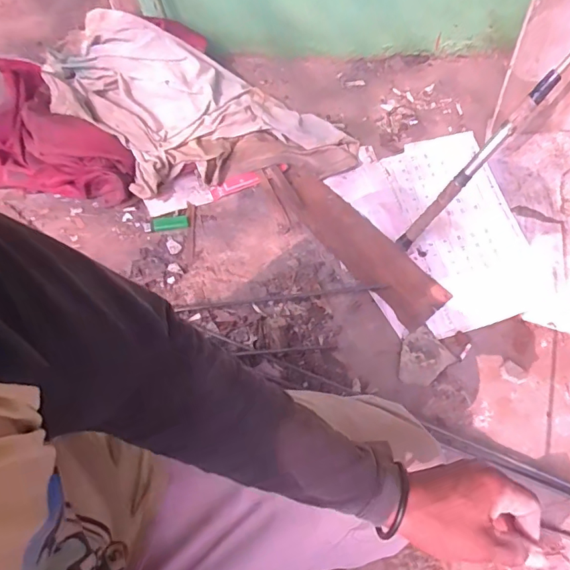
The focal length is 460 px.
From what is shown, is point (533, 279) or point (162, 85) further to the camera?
point (162, 85)

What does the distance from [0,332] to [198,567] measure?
0.944ft

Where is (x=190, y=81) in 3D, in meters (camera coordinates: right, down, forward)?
(-0.172, -0.388, 0.936)

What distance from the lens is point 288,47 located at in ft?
3.29

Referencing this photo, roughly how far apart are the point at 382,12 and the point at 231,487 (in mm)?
921

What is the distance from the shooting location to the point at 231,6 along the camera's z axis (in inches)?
36.90

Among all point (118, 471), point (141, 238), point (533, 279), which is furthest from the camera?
point (141, 238)

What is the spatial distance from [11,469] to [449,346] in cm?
70.1

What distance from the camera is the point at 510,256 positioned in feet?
2.72

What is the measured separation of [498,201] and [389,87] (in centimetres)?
35.4

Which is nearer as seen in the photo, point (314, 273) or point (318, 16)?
point (314, 273)

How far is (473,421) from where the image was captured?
732 mm

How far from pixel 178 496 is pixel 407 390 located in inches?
17.71

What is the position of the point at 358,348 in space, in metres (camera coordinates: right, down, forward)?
(0.134, 0.113, 0.799)

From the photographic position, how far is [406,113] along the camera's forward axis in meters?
0.98

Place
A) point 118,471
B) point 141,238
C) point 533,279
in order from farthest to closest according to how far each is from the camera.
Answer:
point 141,238 → point 533,279 → point 118,471

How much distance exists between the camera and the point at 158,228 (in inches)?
35.08

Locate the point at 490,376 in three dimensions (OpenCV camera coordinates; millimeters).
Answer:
(358, 158, 751)

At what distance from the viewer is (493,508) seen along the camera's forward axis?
326mm

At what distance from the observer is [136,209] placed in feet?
2.97

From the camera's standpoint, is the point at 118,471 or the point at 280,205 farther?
the point at 280,205

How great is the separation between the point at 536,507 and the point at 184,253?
2.308 ft

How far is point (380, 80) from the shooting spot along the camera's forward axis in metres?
1.02
